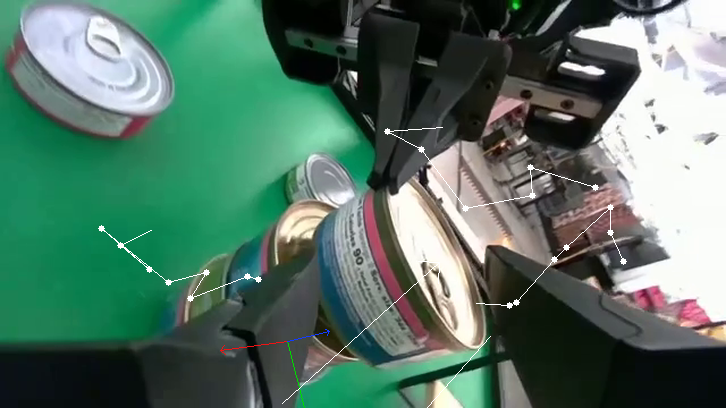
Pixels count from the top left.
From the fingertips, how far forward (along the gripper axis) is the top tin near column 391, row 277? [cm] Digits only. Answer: 2.4
